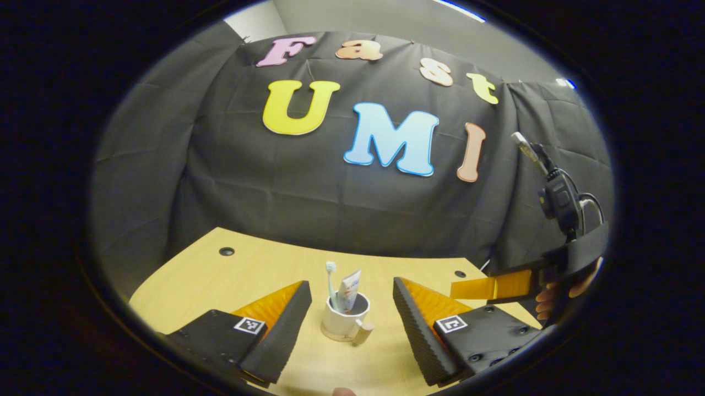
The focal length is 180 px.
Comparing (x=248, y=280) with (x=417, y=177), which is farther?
(x=417, y=177)

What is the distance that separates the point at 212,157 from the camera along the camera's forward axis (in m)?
0.653

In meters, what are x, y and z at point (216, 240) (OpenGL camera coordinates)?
(-0.506, -0.159, -0.497)

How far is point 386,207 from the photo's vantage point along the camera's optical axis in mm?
775

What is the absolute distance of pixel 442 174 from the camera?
73.0cm

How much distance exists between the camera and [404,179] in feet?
2.478

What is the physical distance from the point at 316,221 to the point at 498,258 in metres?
1.046

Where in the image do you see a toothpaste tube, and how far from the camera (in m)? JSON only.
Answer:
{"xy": [350, 289], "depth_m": 0.279}

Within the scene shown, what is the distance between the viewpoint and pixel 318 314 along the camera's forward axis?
0.320 meters

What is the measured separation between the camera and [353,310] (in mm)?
311

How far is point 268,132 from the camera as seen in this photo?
0.677 m

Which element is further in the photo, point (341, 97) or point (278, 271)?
point (341, 97)

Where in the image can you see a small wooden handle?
(364,331)

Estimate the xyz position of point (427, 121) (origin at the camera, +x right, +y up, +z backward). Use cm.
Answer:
(34.8, 42.5, -68.8)

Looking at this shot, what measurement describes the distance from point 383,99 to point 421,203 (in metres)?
0.586

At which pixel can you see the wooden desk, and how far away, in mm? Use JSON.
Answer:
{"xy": [231, 280], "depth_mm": 340}

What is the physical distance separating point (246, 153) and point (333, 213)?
0.517 m

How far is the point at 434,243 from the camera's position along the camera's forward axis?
2.623 feet

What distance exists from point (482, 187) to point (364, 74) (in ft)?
2.940

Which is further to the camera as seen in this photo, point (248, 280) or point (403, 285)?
point (248, 280)

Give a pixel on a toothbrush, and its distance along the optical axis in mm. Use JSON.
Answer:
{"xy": [331, 267], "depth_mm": 300}
